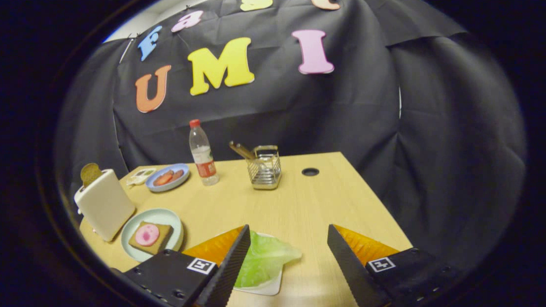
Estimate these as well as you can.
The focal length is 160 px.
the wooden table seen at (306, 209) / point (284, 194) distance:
3.4in
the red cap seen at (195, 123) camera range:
17.1in
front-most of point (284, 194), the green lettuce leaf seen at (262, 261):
the green lettuce leaf seen at (262, 261)
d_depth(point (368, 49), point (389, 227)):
11.9in
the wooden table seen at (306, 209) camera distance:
12.9in
